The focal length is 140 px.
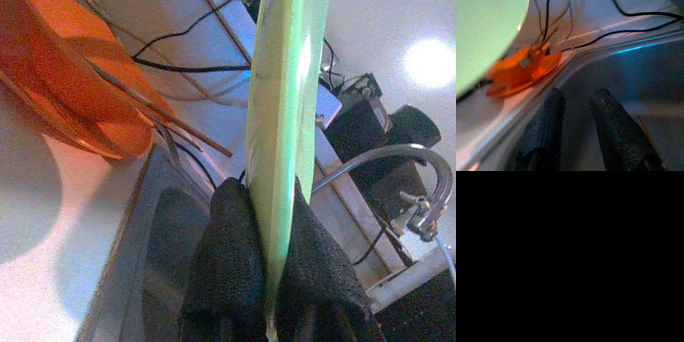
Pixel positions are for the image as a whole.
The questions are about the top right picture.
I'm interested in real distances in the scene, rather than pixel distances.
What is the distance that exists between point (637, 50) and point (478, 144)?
0.34 m

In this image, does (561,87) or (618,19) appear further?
(618,19)

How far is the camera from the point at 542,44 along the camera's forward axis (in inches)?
12.03

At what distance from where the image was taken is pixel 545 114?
0.07 m

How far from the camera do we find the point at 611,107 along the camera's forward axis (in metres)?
0.07

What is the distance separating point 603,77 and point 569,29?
209 mm

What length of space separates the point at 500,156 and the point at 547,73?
8.42 inches

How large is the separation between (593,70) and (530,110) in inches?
6.89

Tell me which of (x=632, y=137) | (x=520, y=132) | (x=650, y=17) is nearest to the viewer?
(x=632, y=137)

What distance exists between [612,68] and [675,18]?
0.564 feet

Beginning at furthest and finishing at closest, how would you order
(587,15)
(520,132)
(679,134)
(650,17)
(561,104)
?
(587,15), (650,17), (679,134), (520,132), (561,104)

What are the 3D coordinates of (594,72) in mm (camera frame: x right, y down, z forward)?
(58, -26, 336)

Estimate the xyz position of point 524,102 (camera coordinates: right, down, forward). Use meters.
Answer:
(-0.088, 0.036, 0.272)

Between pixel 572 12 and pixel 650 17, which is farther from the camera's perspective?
pixel 572 12

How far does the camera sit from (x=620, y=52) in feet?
1.05

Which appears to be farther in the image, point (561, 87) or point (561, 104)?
point (561, 87)

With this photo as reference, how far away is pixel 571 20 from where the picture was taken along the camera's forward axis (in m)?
0.43

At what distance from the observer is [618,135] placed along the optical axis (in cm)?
6.0

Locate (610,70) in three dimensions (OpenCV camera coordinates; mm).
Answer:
(98, -30, 337)

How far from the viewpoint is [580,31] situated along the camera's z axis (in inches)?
17.32

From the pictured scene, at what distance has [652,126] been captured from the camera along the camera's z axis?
31.9 centimetres

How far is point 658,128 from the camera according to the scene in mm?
309

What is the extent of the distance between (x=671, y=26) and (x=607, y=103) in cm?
33.9
